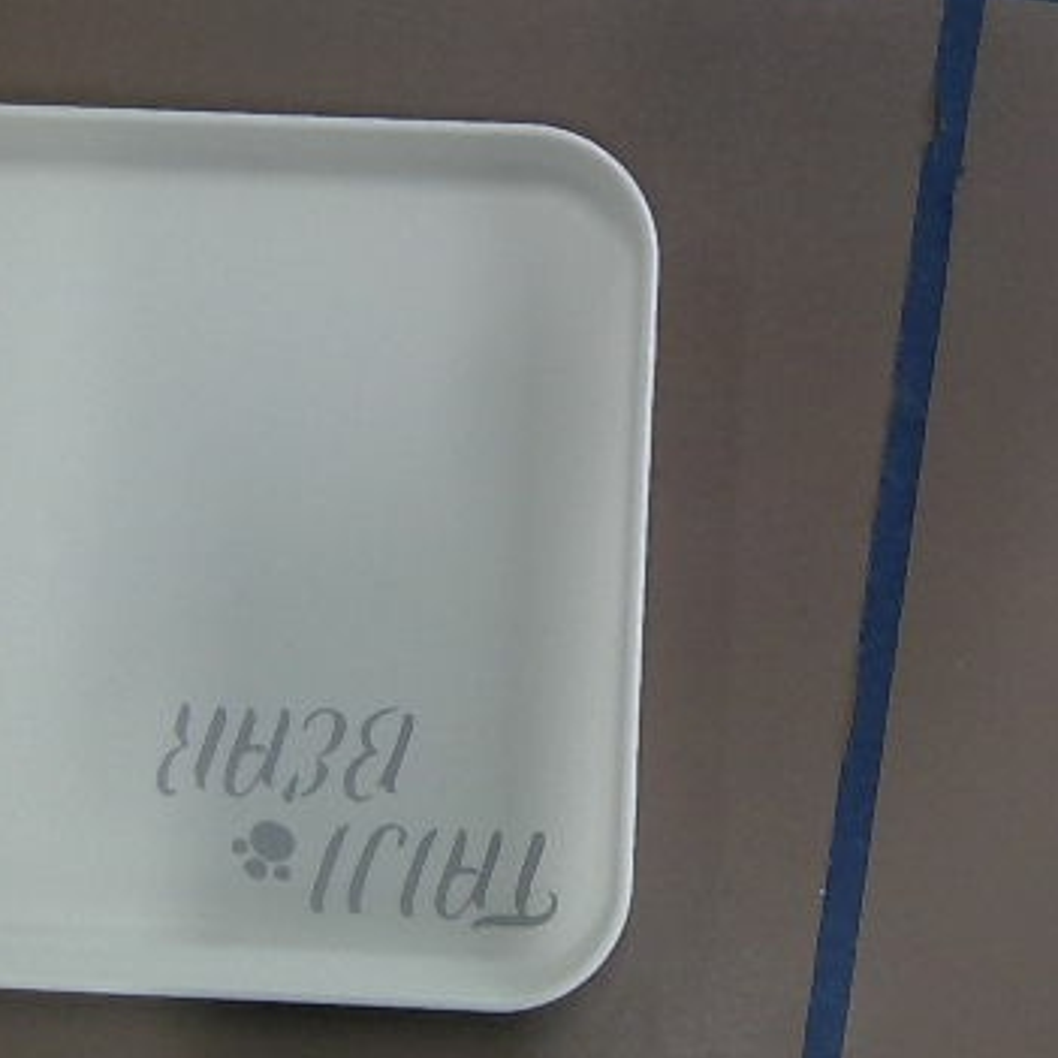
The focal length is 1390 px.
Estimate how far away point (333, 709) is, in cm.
36.2
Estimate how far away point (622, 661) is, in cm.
36.0
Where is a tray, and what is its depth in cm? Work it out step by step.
Pixel: (188, 459)
Edges: (159, 993), (192, 117)
Apparent size = √((192 - 159)² + (993 - 117)²) = 877 px
Physical size ≈ 22.5 cm
Depth = focal length × physical size / apparent size = 1390 × 22.5 / 877 = 35.7 cm
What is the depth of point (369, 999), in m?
0.358
